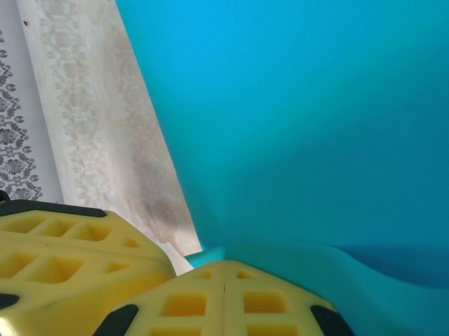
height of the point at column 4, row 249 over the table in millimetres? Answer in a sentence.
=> Its height is 60 mm.
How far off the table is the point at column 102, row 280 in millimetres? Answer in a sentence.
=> Its height is 42 mm.
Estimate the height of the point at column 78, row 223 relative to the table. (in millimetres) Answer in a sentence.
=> It's 41 mm up.
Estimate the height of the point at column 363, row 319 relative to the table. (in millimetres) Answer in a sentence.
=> It's 0 mm up.
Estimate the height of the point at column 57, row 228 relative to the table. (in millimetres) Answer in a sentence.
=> It's 47 mm up.
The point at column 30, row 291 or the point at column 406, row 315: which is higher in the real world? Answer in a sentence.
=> It's the point at column 30, row 291.
